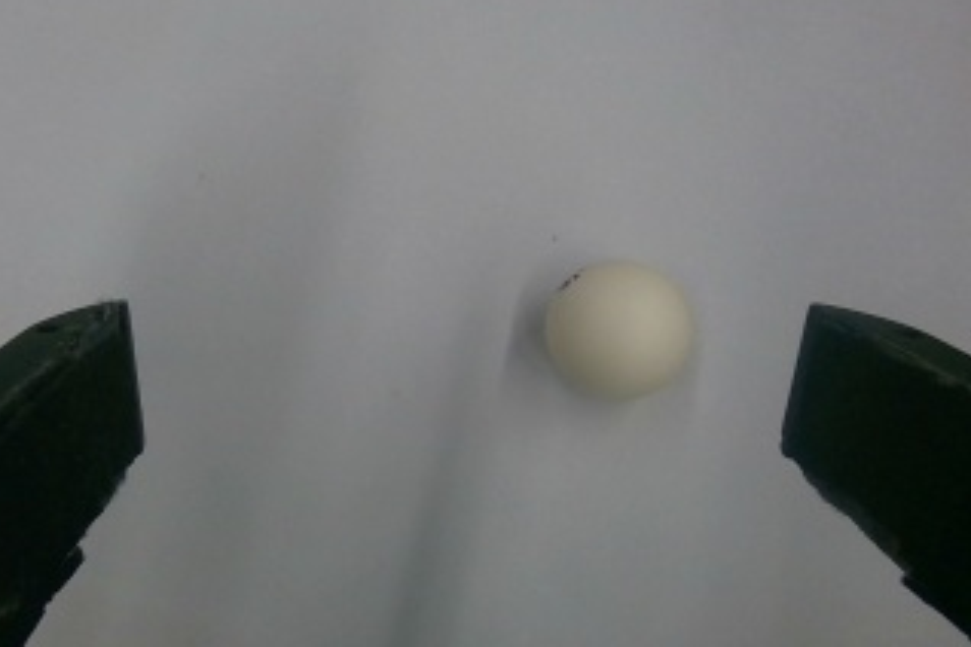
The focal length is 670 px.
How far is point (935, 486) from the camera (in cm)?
7.1
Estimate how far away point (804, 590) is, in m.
0.190
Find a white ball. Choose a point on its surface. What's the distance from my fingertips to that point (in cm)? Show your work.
Where the fingertips would meet: at (459, 325), depth ≈ 11.4 cm
White ball: at (621, 328), depth ≈ 17.8 cm
Forward = object depth - fingertip depth = 17.8 - 11.4 = 6.4 cm
Right of the fingertips ≈ 4.9 cm
Down from the fingertips ≈ 0.5 cm
Total distance = sqrt(forward^2 + right^2 + down^2) = sqrt(6.4^2 + 4.9^2 + 0.5^2) = 8.1 cm
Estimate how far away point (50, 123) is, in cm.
26.1
